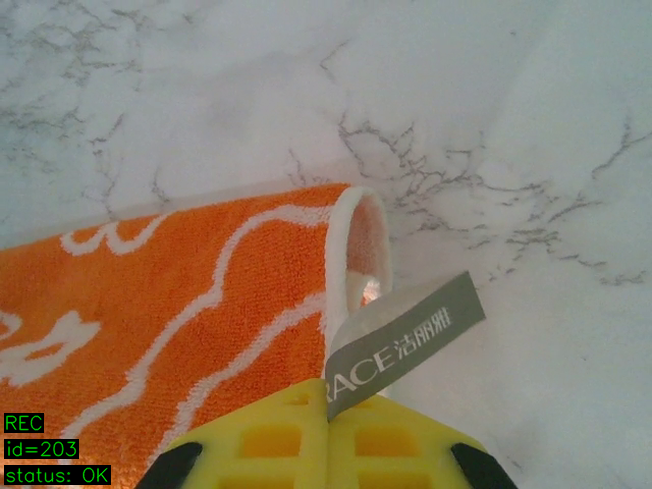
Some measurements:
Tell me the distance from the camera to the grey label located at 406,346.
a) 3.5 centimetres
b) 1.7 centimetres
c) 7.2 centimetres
c
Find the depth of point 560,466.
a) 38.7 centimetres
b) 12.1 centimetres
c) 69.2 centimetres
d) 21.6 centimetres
b
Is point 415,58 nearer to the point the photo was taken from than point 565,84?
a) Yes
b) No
b
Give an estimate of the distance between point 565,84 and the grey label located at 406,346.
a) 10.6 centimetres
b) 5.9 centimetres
a
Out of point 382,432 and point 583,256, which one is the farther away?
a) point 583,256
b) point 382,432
a
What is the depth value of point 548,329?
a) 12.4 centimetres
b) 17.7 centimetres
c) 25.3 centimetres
a
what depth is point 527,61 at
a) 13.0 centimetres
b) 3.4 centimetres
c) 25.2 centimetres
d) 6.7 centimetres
a
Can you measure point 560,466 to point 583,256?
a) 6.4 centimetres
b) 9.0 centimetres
a
